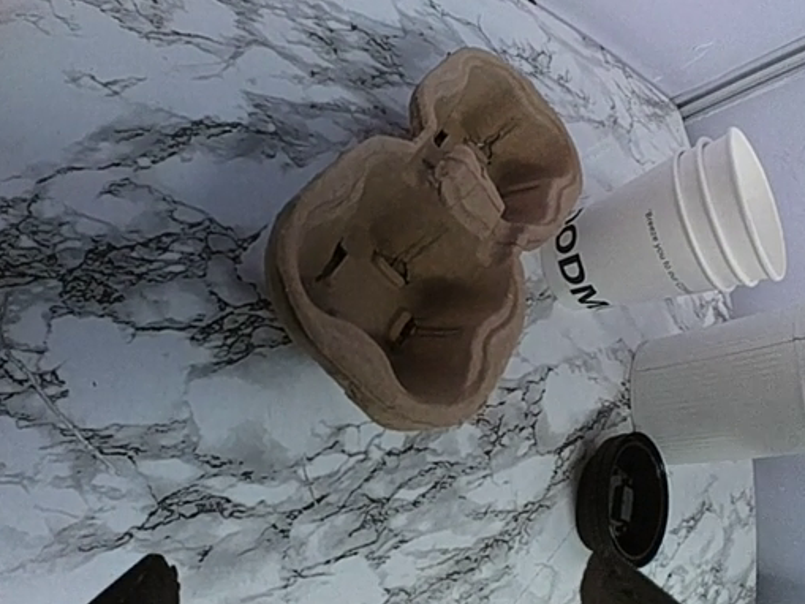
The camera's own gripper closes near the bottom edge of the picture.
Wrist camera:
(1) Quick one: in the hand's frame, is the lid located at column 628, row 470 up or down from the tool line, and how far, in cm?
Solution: down 15.0 cm
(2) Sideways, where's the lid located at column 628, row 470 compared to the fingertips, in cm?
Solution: right 17.3 cm
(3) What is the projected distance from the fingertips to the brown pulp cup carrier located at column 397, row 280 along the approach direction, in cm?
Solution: approximately 16.6 cm
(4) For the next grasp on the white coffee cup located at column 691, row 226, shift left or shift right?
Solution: right
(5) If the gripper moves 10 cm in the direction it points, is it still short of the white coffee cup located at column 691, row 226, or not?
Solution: yes
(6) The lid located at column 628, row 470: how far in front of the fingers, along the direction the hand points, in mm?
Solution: approximately 188 mm
